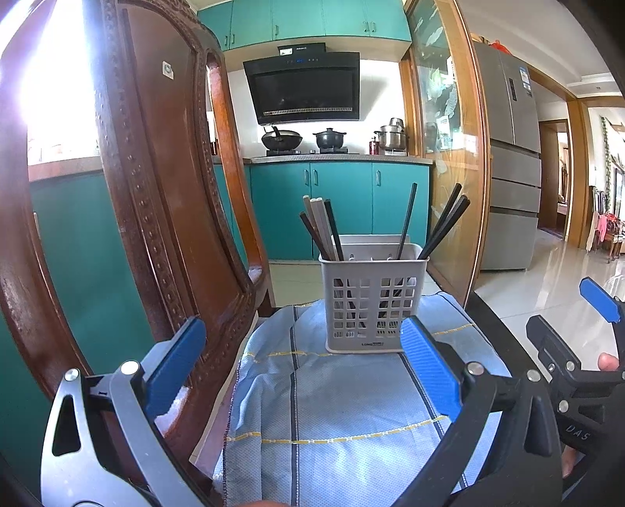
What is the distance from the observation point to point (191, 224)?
8.59 inches

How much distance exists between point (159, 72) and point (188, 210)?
0.151 m

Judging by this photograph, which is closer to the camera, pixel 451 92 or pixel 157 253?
pixel 157 253

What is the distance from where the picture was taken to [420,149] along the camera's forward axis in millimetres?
1540

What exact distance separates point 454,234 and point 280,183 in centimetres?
111.4

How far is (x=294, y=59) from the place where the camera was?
4.372 feet

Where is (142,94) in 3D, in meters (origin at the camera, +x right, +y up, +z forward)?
(-0.136, 0.134, 0.137)

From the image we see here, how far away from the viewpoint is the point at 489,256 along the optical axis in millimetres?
1300

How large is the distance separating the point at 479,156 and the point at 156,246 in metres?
1.244

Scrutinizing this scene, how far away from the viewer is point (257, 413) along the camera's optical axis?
0.209 m

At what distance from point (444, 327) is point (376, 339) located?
0.137 metres

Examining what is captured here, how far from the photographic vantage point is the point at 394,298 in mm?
267

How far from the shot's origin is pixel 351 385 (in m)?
0.254

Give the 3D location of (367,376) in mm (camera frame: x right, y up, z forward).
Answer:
(81, -155, 264)

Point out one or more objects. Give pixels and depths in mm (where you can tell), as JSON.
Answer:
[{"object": "grey slotted utensil holder", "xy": [373, 302], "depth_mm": 273}, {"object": "light blue cloth", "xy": [336, 406], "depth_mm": 226}, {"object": "fridge", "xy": [512, 164]}]

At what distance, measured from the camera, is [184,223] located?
205mm

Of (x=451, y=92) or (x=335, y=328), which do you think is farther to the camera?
(x=451, y=92)

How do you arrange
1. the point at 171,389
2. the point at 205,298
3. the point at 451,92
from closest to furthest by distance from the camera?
1. the point at 171,389
2. the point at 205,298
3. the point at 451,92
